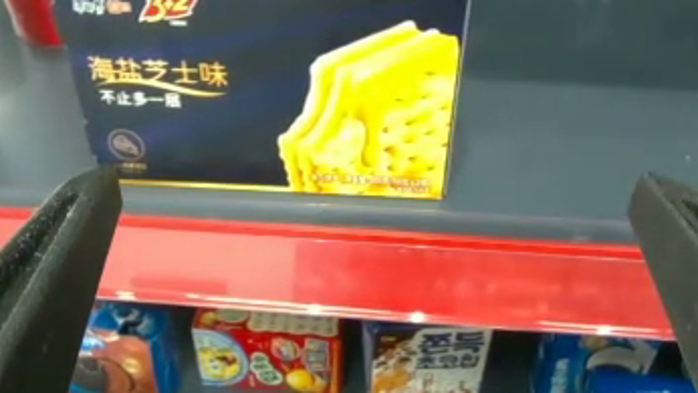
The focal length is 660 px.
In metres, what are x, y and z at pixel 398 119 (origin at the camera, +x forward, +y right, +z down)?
(0.299, 0.022, -0.034)

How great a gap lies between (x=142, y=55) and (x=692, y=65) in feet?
1.101

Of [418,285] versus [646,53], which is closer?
[418,285]

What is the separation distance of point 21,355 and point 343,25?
216 millimetres

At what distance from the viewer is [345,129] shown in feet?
1.001

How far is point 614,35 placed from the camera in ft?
1.513

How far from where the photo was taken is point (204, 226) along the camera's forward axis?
312mm

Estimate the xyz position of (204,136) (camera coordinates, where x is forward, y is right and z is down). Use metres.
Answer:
(0.313, -0.069, -0.029)

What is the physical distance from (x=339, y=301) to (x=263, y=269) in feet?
0.136

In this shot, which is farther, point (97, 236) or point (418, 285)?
point (418, 285)

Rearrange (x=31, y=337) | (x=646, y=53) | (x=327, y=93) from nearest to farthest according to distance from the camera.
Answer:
(x=31, y=337) → (x=327, y=93) → (x=646, y=53)

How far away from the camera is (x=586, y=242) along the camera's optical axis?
0.987 feet

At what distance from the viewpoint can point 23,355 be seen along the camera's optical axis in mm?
84

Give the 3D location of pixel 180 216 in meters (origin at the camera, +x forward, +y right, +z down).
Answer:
(0.315, -0.082, 0.010)

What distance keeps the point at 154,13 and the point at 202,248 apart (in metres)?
0.111

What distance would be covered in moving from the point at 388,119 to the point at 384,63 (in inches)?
1.07

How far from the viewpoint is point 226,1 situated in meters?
0.273

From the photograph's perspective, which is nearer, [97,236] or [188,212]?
[97,236]

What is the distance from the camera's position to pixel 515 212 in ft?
1.016

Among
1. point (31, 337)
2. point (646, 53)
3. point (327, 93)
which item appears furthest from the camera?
point (646, 53)

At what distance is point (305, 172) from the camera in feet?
1.053

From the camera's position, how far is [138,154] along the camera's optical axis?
324mm

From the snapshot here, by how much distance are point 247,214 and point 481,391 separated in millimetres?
492
